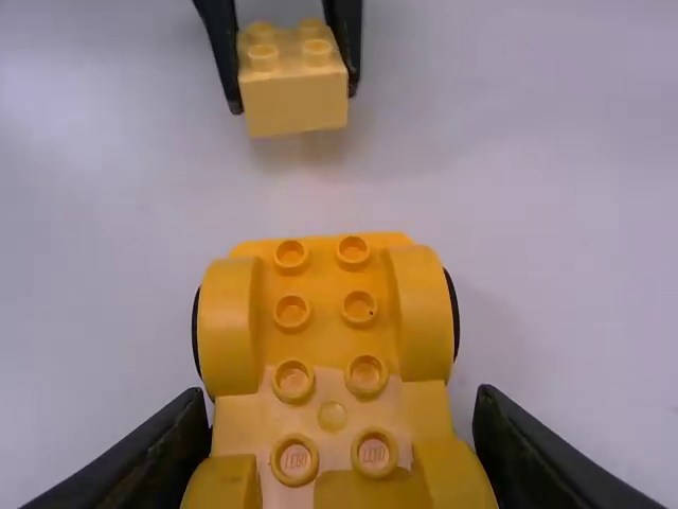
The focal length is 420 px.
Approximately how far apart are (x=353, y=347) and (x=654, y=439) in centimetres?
8.1

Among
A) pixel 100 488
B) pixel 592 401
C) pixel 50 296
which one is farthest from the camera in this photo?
pixel 50 296

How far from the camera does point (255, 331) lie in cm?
9.4

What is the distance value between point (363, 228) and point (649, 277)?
0.09 m

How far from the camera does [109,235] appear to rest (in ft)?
0.47

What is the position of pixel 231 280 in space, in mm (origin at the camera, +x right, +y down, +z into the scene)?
(-25, 5, 94)

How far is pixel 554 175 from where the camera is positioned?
0.15 m

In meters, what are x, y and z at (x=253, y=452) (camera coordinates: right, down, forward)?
(-0.017, 0.039, 0.083)

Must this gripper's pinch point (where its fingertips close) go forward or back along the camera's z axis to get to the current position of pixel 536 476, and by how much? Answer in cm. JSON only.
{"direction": "back", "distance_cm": 2.9}

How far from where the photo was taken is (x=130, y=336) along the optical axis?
0.12 m

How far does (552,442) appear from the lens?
2.62 inches

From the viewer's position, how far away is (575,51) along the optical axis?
19.2cm

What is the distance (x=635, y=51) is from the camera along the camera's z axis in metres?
0.19

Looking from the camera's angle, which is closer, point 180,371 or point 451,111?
point 180,371

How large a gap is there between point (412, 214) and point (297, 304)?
6.2cm

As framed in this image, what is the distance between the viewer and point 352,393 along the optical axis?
89 millimetres

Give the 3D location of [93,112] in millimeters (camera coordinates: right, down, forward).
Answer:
(-106, -63, 177)

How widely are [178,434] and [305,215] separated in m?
0.08

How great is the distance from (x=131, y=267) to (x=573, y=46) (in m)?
0.21

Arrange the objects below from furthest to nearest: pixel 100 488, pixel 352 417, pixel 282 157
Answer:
1. pixel 282 157
2. pixel 352 417
3. pixel 100 488

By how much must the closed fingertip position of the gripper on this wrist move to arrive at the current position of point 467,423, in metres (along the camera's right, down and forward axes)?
(0.032, 0.008, 0.012)

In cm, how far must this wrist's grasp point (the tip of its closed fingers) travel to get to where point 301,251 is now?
4.1

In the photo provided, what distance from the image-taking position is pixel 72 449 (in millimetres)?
106

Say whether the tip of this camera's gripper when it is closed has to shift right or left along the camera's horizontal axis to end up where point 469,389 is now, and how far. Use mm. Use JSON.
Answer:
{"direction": "right", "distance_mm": 34}

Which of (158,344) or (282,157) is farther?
(282,157)

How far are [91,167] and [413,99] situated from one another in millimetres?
133
